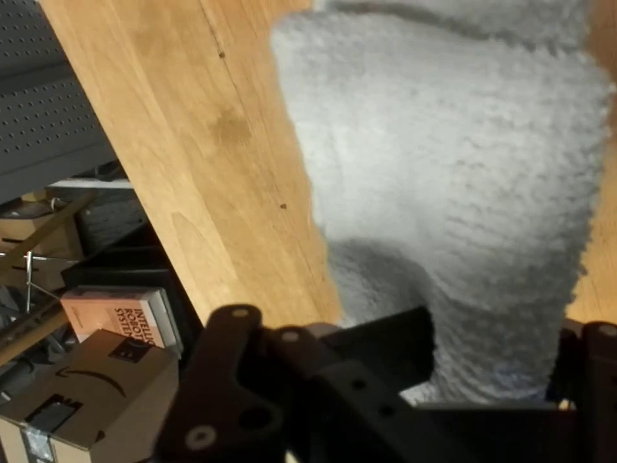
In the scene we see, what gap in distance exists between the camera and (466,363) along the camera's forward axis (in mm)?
122

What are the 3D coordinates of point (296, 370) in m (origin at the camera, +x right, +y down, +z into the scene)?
(-0.002, 0.030, 0.102)

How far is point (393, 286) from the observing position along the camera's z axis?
0.145 m

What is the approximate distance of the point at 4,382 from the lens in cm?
187.7

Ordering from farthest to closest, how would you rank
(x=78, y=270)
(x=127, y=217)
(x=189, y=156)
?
(x=127, y=217), (x=78, y=270), (x=189, y=156)

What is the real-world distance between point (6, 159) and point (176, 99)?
0.751 m

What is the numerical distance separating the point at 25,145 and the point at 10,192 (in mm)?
108

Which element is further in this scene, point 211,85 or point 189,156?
point 189,156

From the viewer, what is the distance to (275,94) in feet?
1.293

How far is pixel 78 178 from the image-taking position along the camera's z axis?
5.454 feet

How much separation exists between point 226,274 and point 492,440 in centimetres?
42.3

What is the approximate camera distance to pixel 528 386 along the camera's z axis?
0.090m

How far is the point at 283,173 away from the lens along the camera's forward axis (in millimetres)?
420

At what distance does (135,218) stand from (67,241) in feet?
0.782

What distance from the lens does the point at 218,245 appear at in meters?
0.478

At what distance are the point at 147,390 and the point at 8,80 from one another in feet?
2.266

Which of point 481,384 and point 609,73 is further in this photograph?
point 609,73

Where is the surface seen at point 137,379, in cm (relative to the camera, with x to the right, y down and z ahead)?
(-35.7, 31.2, 102.1)

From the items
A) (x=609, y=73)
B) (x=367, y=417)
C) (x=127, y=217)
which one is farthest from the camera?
(x=127, y=217)

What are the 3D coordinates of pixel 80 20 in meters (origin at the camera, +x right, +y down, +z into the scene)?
(-0.199, -0.185, 0.433)

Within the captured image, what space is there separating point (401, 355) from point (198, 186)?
385 mm

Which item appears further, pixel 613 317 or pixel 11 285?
pixel 11 285

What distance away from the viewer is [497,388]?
11.1 cm
